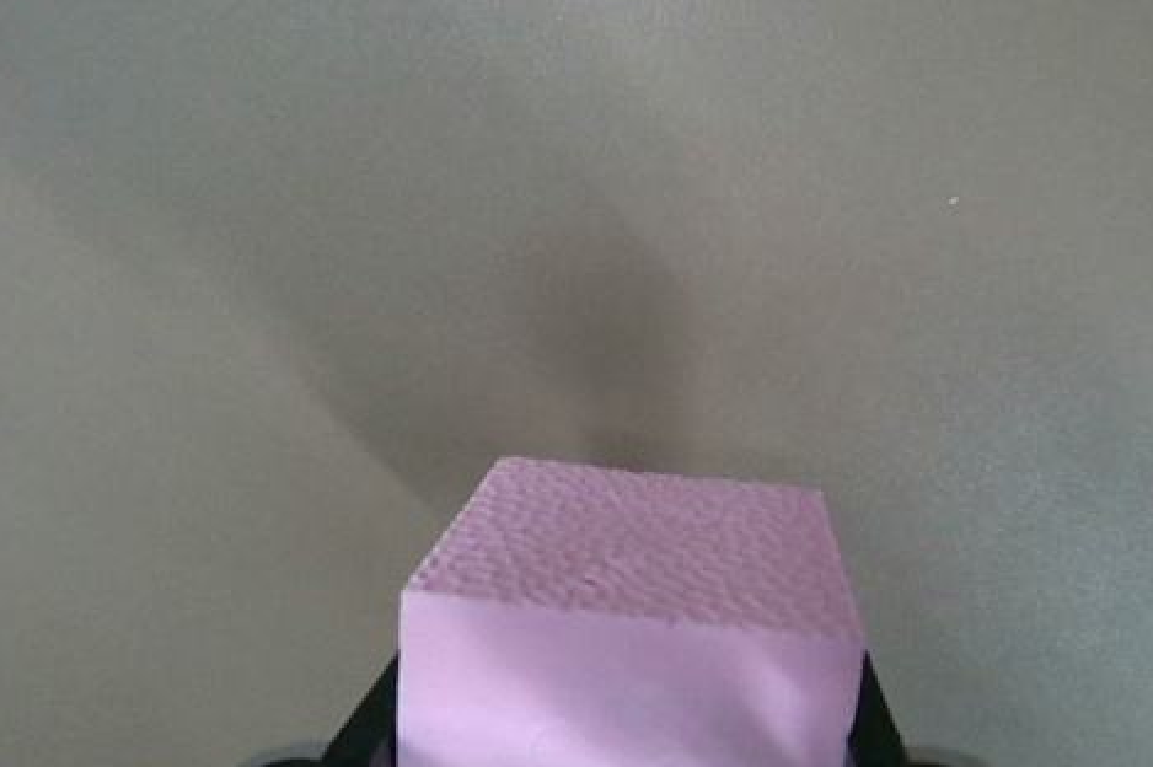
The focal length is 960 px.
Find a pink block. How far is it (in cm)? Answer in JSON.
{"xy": [630, 647], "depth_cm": 12.3}
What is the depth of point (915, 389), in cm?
23.4
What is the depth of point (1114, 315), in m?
0.23
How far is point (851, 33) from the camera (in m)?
0.21
